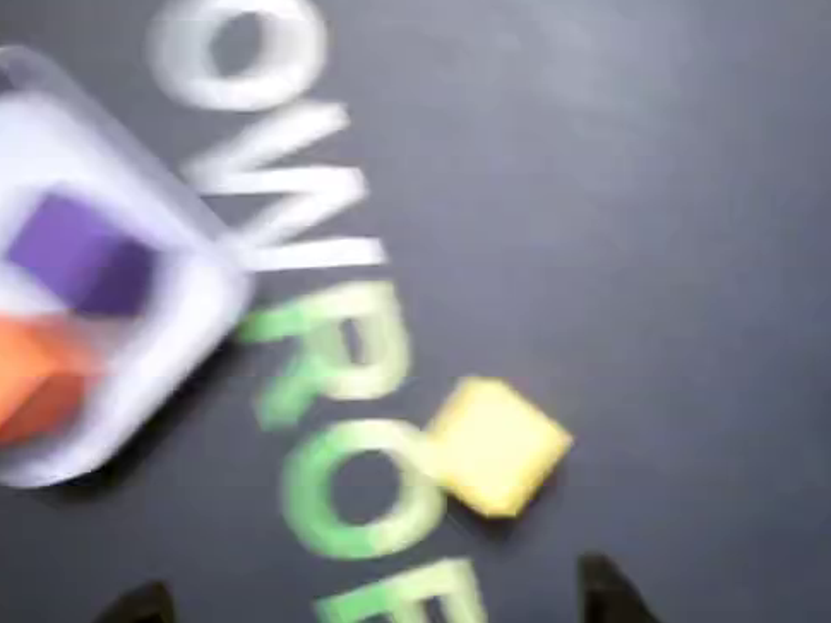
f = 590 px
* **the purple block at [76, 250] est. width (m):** 0.025
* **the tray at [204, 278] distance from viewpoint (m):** 0.180
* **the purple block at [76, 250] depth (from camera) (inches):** 6.3
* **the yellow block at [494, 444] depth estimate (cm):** 15.4
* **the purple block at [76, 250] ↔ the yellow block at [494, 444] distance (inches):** 4.9
